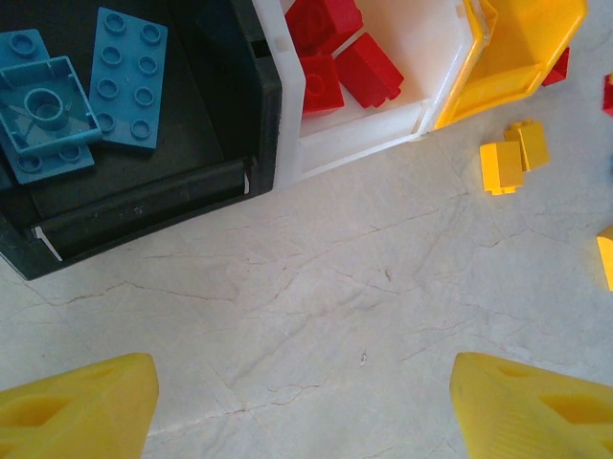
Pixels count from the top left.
**Estimate from the photo: is the white bin at (424, 35) more than 0.13 metres from the gripper's fingertips in a straight line?**
Yes

**In the camera view, which way is the yellow bin at (529, 32) from the white bin at (424, 35): left or right?**
Right

**Tell me whether the white bin at (424, 35) needs to go down or up in the image to reach the yellow brick at (529, 133).**
Down

**For a robot that picked up the yellow brick at (529, 133), which way would it carry it to reach the white bin at (424, 35), left or right in the frame?**
Left

